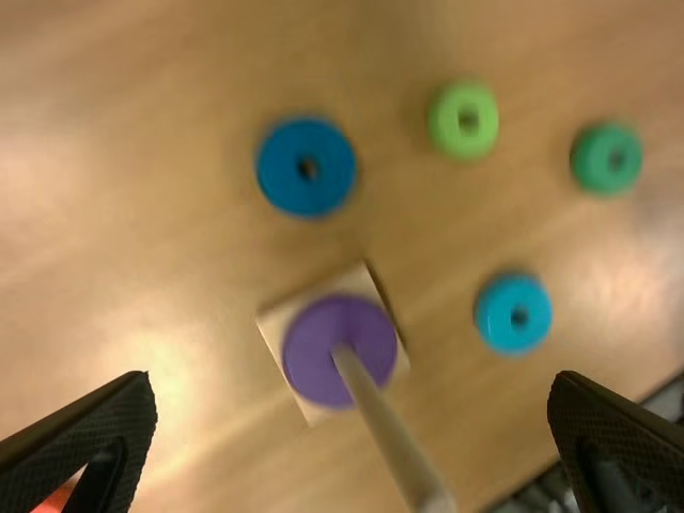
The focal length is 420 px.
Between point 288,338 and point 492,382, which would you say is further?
point 492,382

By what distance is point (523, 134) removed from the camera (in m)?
0.330

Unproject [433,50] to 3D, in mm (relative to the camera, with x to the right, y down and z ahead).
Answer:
(65, -151, 307)

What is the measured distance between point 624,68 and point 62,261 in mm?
453

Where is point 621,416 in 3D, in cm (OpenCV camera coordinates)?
(4.4, 2.6, 6.6)

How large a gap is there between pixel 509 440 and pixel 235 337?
9.66 inches

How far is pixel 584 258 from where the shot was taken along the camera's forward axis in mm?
353

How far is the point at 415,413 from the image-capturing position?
330mm

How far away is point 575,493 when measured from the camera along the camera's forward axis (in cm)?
7.2

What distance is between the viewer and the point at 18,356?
0.264 metres

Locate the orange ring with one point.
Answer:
(53,498)

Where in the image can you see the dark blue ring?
[279, 176]

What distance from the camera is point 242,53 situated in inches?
10.93

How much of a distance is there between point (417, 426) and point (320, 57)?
11.32 inches

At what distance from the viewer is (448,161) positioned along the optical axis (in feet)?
1.042

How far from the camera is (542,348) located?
0.352m

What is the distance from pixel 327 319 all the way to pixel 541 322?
17.7cm

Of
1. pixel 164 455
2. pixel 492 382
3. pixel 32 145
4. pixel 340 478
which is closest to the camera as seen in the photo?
pixel 32 145

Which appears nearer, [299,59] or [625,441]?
[625,441]
